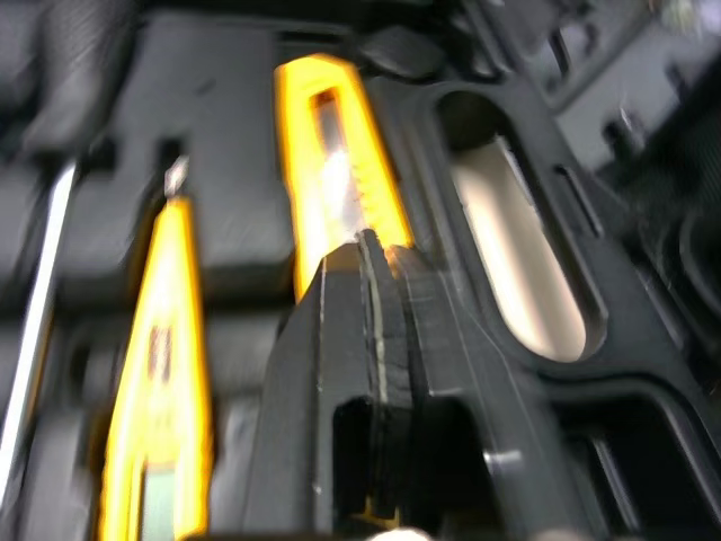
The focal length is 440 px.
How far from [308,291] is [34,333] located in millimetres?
57

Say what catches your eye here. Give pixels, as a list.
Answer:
- yellow knife (332, 169)

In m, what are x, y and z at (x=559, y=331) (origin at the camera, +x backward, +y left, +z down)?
(-0.112, -0.050, 0.016)

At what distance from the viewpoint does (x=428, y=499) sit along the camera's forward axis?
0.063m

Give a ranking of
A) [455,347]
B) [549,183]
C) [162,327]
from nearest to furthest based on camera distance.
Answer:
[455,347] → [162,327] → [549,183]

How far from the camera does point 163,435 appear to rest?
0.078 meters

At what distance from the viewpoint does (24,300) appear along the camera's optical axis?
0.088 metres

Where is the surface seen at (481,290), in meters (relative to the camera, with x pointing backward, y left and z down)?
(-0.102, -0.028, 0.005)

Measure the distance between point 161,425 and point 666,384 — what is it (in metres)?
0.106

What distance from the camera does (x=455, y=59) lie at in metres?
0.163

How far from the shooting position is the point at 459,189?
0.118m

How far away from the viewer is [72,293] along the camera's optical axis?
3.55 inches

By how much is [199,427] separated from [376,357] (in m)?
0.040

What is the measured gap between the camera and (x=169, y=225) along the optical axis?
9.9 centimetres

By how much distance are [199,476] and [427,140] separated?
100mm

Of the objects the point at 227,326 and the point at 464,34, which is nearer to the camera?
the point at 227,326

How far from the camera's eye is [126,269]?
92 millimetres

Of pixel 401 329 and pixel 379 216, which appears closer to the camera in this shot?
pixel 401 329
